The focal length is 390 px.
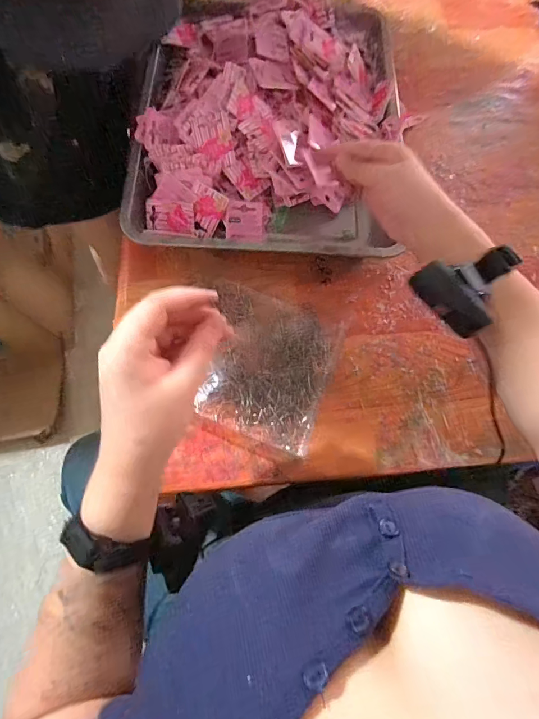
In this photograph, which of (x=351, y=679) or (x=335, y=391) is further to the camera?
(x=335, y=391)

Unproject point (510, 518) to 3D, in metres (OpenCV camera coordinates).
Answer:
(0.143, 0.093, 0.240)

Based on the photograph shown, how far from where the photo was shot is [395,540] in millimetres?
232

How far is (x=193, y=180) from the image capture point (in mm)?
459

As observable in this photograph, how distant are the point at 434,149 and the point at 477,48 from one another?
0.814ft

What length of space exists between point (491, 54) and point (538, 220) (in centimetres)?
33.0

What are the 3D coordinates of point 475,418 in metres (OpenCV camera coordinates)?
(0.233, 0.065, 0.451)

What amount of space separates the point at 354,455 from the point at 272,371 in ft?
0.416

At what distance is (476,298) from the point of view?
33.2 cm

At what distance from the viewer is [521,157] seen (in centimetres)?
55.5

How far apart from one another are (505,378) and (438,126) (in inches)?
16.83

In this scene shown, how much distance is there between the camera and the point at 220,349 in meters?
0.448

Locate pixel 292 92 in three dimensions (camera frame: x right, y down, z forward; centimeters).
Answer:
(3.0, -35.2, 50.2)

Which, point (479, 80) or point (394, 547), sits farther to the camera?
point (479, 80)

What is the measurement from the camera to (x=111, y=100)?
0.506 metres

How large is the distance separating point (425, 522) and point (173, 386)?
0.589ft

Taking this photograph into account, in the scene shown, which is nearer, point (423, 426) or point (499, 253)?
point (499, 253)

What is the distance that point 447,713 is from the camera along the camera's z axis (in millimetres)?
180

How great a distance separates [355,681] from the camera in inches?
7.67

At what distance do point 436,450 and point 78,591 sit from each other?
35.8cm

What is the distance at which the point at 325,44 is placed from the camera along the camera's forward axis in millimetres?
525

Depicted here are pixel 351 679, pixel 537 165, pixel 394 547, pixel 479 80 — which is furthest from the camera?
pixel 479 80

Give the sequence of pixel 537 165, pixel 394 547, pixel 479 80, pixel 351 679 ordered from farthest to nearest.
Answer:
pixel 479 80
pixel 537 165
pixel 394 547
pixel 351 679
